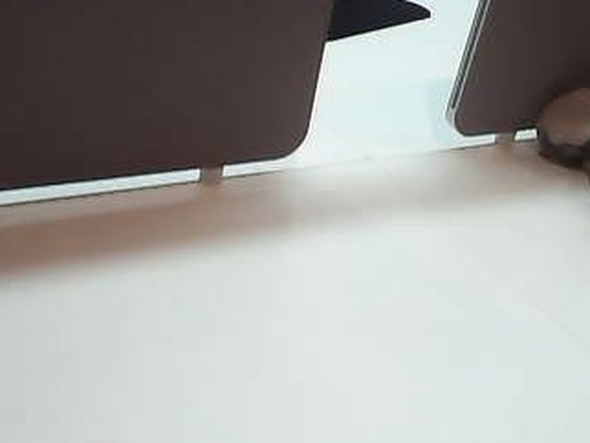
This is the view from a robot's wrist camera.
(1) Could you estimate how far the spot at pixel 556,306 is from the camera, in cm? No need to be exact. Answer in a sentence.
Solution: From the look of it, the spot at pixel 556,306 is 75 cm from the camera.
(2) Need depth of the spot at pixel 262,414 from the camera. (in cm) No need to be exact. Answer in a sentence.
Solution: Measured from the camera, the spot at pixel 262,414 is 58 cm away.
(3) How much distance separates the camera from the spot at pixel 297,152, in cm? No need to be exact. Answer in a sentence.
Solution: The estimated depth of the spot at pixel 297,152 from the camera is 92 cm.
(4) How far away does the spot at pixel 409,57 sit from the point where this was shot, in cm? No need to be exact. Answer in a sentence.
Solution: From the lens, the spot at pixel 409,57 is about 123 cm away.
